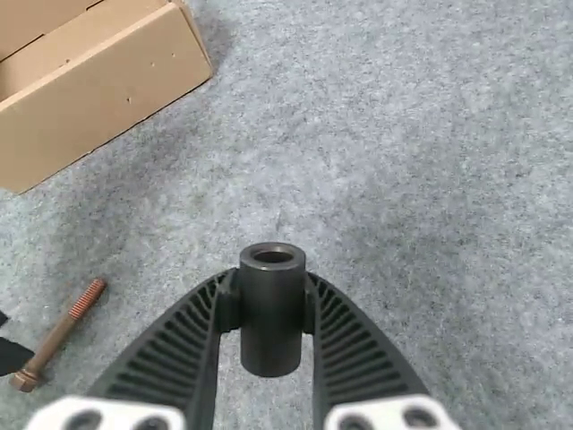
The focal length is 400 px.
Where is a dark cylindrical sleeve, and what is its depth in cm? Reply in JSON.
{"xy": [270, 309], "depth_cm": 12.0}
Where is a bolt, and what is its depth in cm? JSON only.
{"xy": [58, 336], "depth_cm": 24.8}
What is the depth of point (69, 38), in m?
0.40
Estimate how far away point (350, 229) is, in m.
0.25
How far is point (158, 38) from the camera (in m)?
0.28
